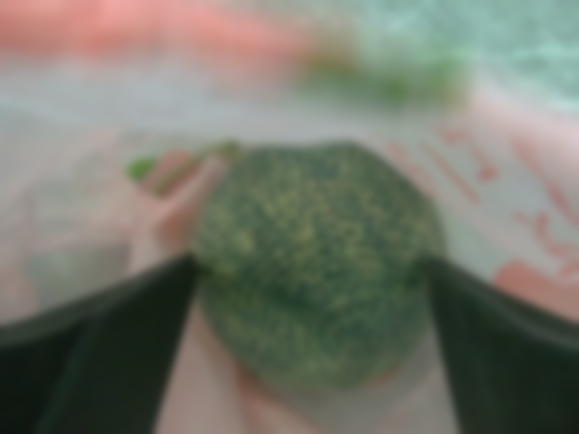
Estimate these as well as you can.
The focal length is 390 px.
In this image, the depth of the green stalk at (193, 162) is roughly 28.9 centimetres.
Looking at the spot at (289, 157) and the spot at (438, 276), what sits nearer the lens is the spot at (438, 276).
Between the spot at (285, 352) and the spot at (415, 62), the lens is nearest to the spot at (285, 352).
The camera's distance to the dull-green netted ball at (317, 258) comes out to 13.0 centimetres.
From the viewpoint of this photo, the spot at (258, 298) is 13.6 centimetres away.
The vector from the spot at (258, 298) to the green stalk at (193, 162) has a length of 17.7 centimetres.
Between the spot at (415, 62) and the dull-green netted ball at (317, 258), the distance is 22.0 centimetres.
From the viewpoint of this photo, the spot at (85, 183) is 30.3 centimetres away.
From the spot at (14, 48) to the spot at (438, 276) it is 40.6 centimetres.
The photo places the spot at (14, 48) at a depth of 36.0 centimetres.
